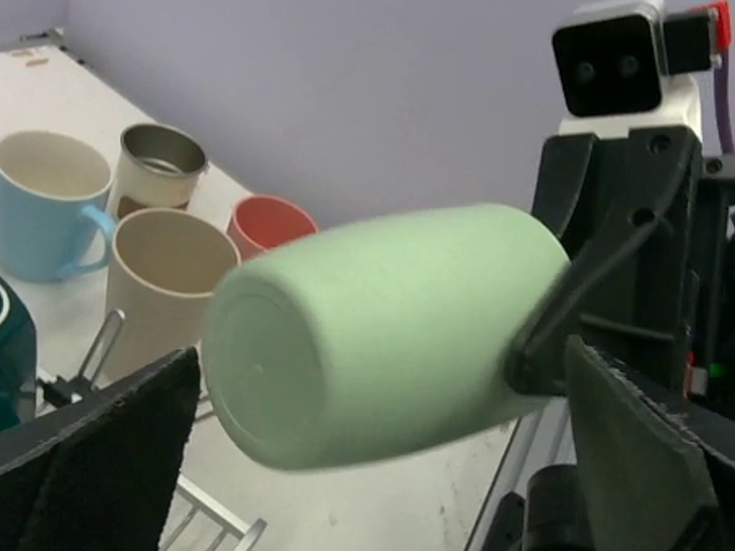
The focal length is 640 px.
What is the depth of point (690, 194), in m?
0.225
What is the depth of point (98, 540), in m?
0.106
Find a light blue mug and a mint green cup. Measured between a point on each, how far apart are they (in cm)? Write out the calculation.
Light blue mug: pixel (60, 200), depth ≈ 45.3 cm
Mint green cup: pixel (353, 347), depth ≈ 14.7 cm
Offset in the image plane ≈ 25.4 cm
Depth offset = 45.3 - 14.7 = 30.6 cm
Total distance = √(offset in the image plane² + depth offset²) = √(25.4² + 30.6²) = 39.8 cm
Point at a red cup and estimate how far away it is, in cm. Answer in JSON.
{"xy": [264, 221], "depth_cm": 57.7}
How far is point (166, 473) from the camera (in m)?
0.132
